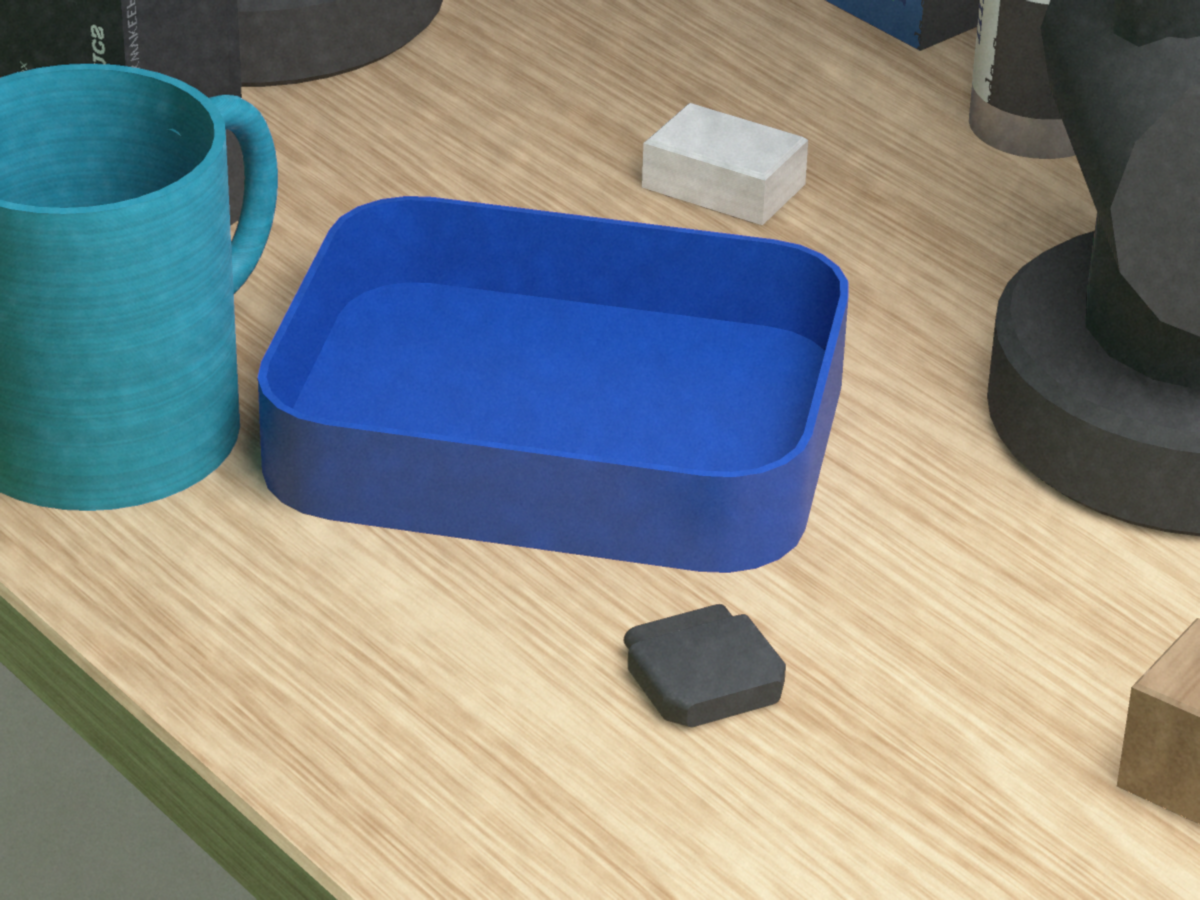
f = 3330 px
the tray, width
16.2cm
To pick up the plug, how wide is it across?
3.7cm
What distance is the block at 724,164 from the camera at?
105.9cm
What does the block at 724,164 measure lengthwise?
5.2cm
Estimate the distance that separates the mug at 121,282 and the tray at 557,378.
15.1cm
